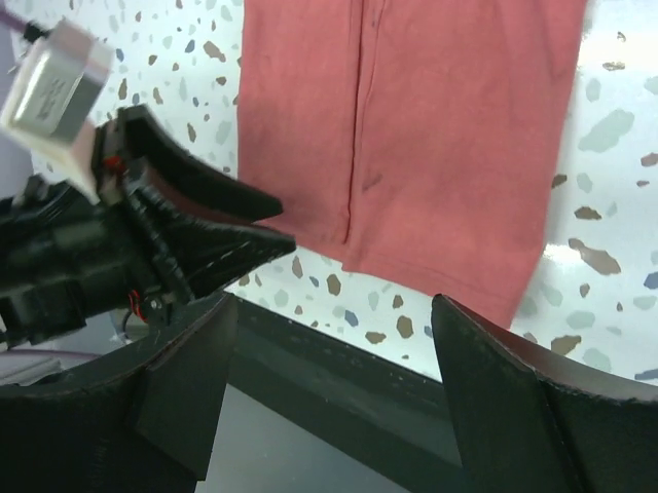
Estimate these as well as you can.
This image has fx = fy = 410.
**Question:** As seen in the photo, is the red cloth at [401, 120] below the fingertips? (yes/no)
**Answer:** No.

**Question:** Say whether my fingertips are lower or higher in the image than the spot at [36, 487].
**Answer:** Higher.

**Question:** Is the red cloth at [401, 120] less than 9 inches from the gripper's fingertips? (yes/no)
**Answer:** Yes.

